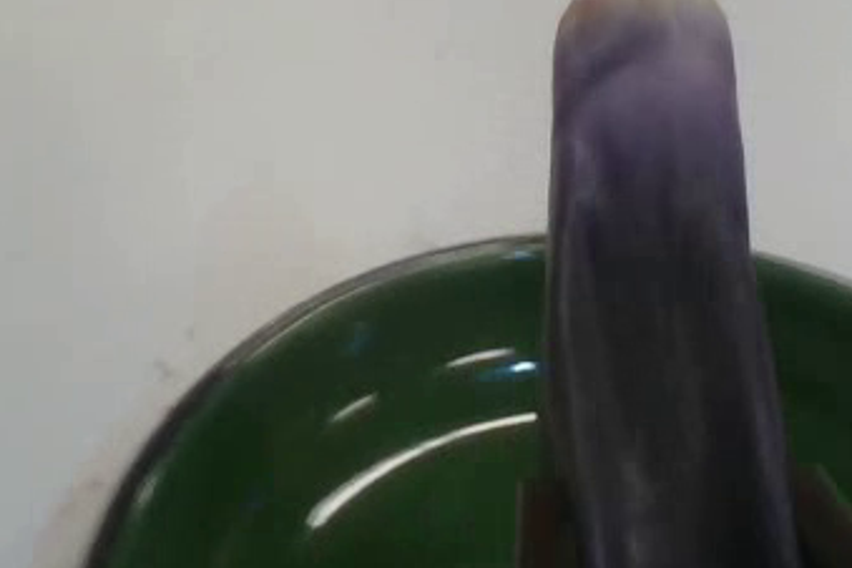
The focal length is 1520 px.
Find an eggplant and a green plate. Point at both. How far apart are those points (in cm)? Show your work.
Eggplant: at (664, 433), depth ≈ 16.7 cm
Green plate: at (335, 476), depth ≈ 33.6 cm
Offset in the image plane ≈ 4.9 cm
Depth offset = 33.6 − 16.7 = 16.9 cm
Straight-line distance = √(offset in the image plane² + depth offset²) = √(4.9² + 16.9²) = 17.6 cm
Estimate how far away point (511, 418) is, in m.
0.354
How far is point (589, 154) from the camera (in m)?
0.177
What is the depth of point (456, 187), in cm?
42.0
